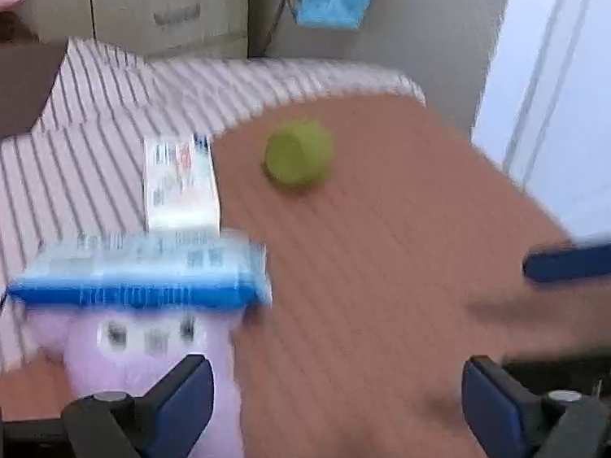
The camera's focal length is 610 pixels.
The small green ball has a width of 42 mm.
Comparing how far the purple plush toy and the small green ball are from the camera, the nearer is the purple plush toy.
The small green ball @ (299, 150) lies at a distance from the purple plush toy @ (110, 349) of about 179 mm.
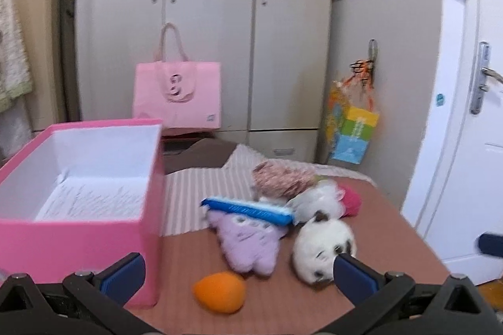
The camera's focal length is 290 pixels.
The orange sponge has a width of 50 mm.
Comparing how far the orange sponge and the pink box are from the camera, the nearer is the orange sponge.
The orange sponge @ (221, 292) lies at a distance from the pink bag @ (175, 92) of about 873 mm.
